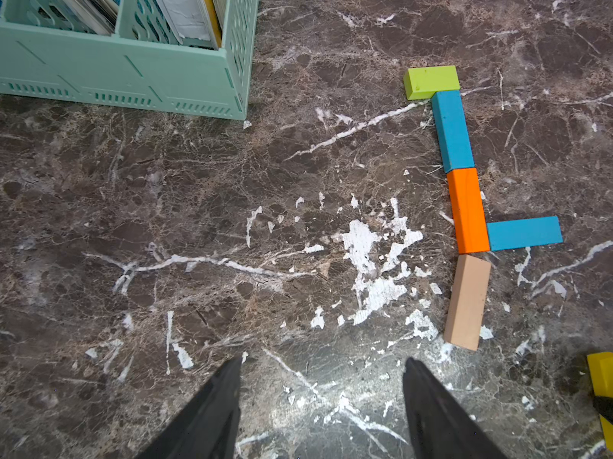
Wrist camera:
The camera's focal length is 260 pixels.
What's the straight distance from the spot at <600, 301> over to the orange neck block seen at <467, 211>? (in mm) 194 mm
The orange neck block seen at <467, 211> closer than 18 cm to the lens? no
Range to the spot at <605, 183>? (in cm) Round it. 30 cm
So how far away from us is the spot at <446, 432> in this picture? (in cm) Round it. 6 cm
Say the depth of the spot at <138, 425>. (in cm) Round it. 25 cm
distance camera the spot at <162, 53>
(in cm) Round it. 21 cm
